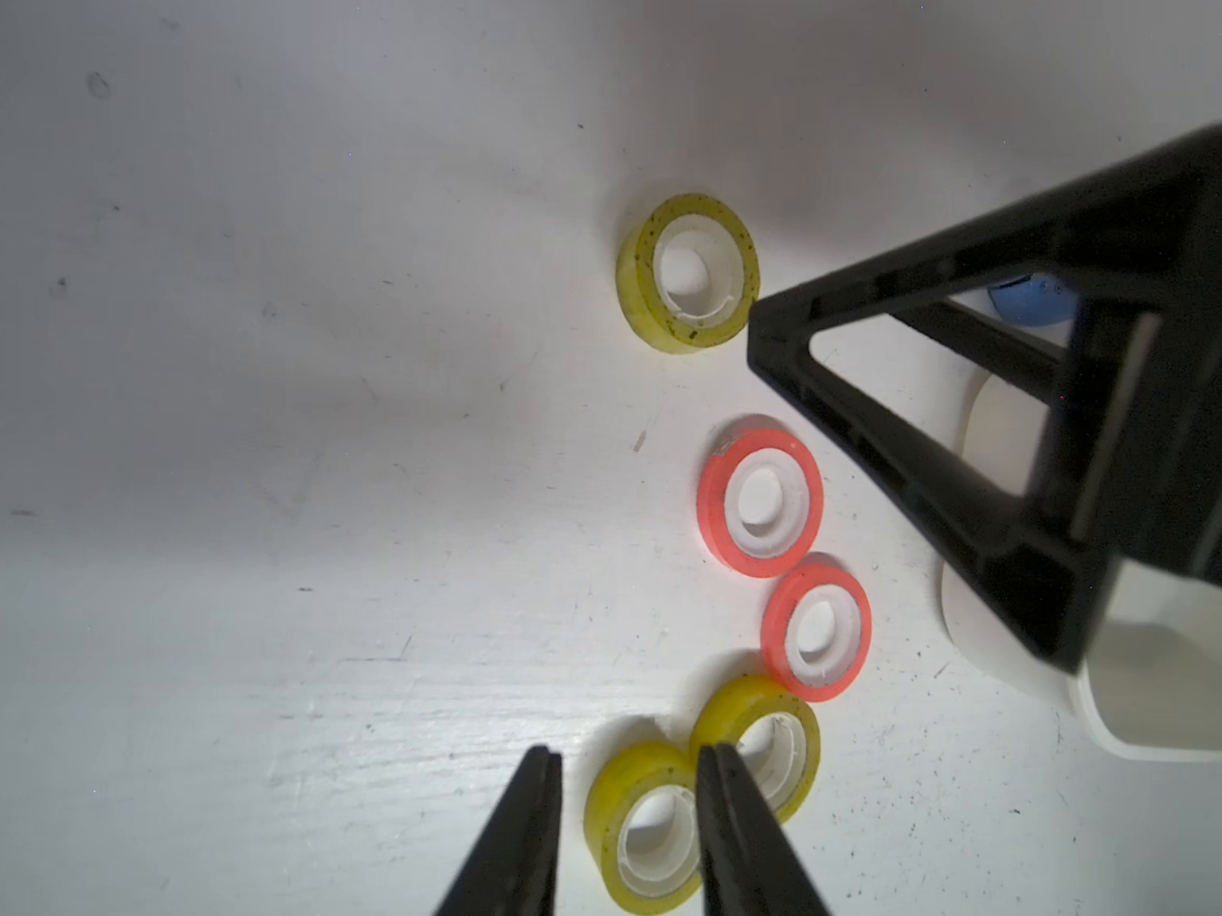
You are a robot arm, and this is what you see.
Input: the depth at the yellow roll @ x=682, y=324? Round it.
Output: 18 cm
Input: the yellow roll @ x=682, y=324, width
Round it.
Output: 5 cm
